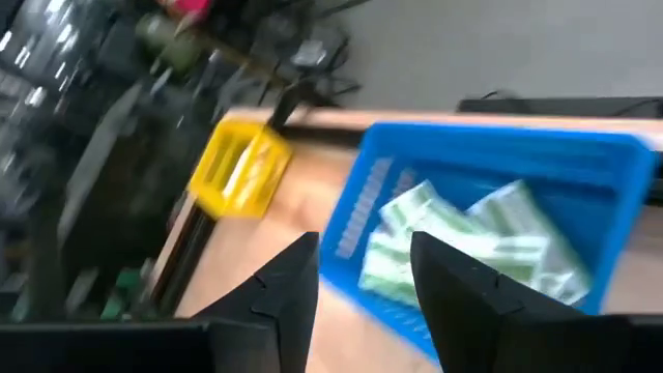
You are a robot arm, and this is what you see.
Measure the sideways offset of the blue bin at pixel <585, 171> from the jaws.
The left/right gap between the gripper fingers and the blue bin at pixel <585, 171> measures 10.5 centimetres to the right.
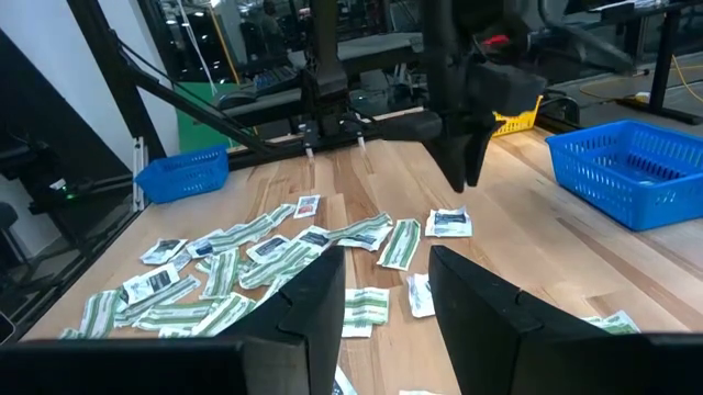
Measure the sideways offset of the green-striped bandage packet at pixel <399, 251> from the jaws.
The left/right gap between the gripper fingers and the green-striped bandage packet at pixel <399, 251> measures 3.4 centimetres to the right.
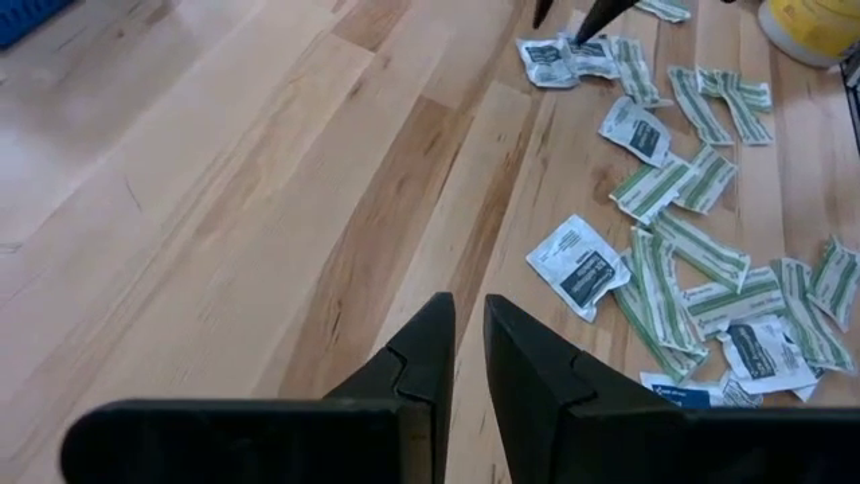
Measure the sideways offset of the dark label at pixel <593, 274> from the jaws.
The left/right gap between the gripper fingers and the dark label at pixel <593, 274> measures 9.2 centimetres to the right.
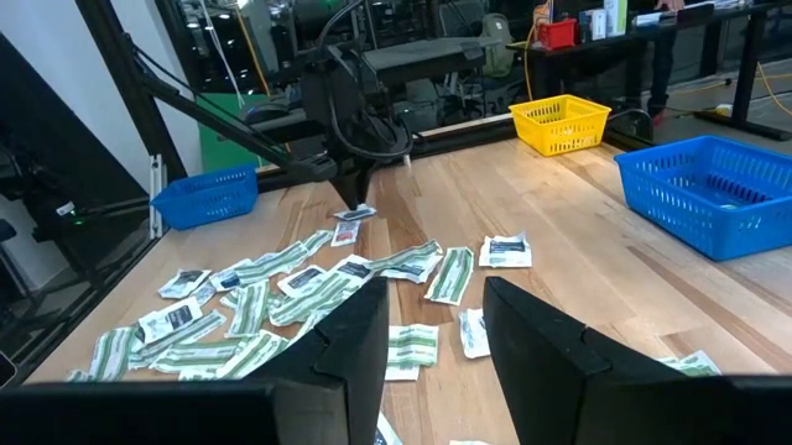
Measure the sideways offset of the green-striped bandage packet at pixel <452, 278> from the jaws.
The left/right gap between the gripper fingers and the green-striped bandage packet at pixel <452, 278> measures 3.7 centimetres to the right.
